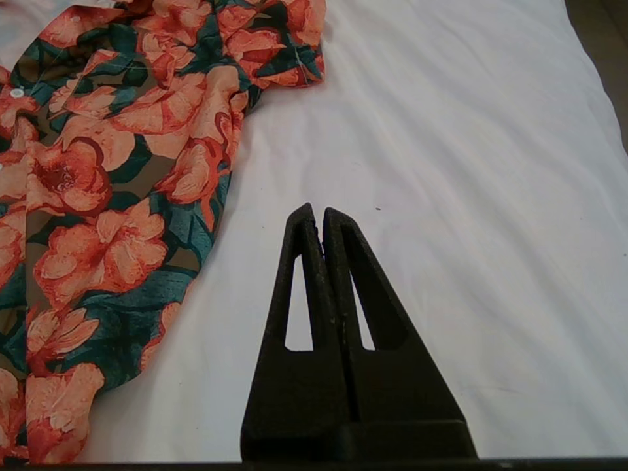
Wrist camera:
Find the depth of the surface at 197,326. Give it in cm. Just the number.
28.7

Checking: how far is the surface at 169,147 from my camera right now? Give it in cm. Just the number.
36.7

Pick the nearer of the surface at 219,25 and the surface at 178,381.
surface at 178,381

Could you estimate how far the surface at 36,67 is from the camera? Give it in cm. Just the number.
40.5

